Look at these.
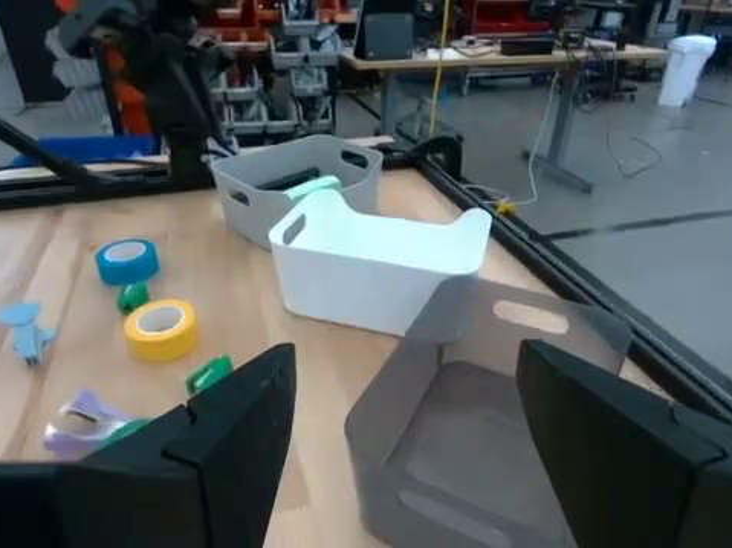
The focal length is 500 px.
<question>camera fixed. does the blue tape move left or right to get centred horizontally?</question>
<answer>right</answer>
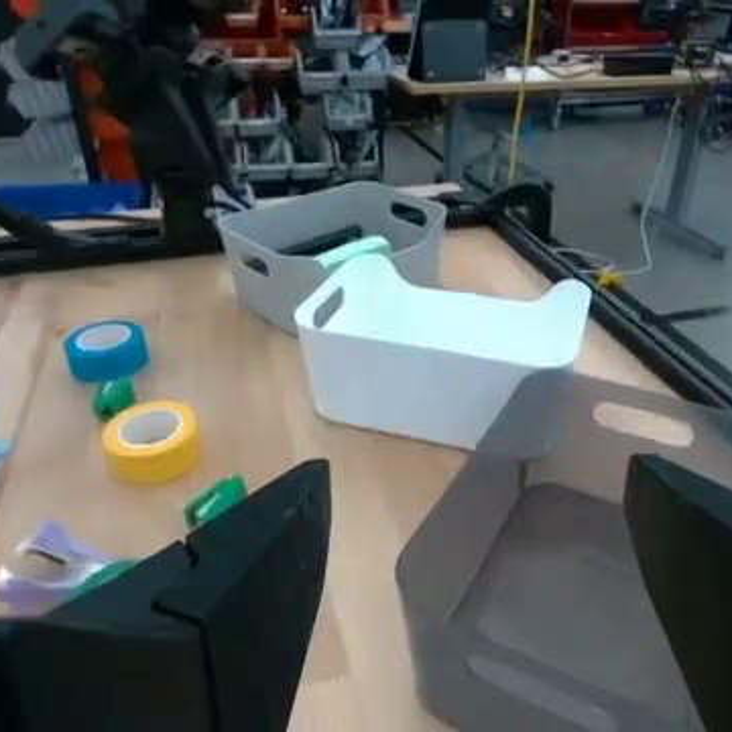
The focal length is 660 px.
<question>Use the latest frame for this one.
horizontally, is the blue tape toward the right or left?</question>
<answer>left</answer>
